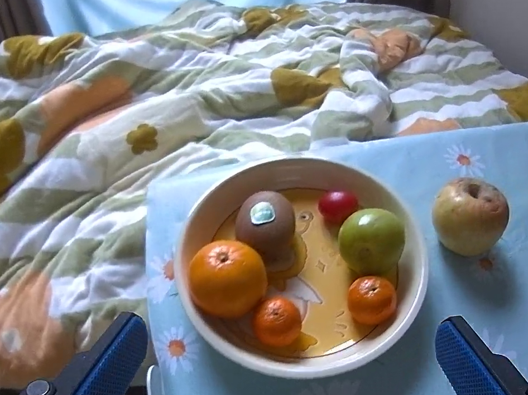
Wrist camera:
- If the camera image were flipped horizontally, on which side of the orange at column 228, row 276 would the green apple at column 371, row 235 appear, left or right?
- Left.
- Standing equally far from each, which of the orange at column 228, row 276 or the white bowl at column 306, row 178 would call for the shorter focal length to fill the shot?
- The white bowl.
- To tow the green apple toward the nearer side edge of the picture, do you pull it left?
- No.
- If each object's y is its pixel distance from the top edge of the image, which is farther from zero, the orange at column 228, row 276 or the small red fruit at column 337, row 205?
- The orange.
